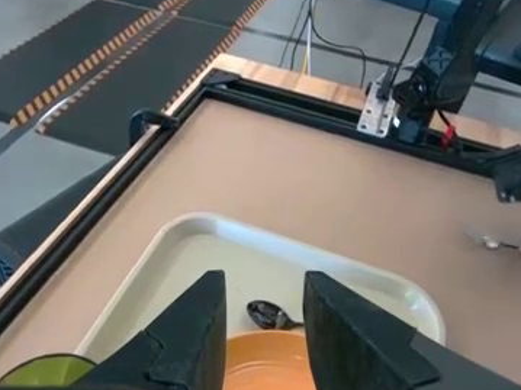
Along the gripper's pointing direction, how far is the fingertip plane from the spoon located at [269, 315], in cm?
37.0 centimeters
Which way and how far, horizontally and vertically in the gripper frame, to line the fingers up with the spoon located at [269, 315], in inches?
Right by 1.6 inches, down by 9.5 inches
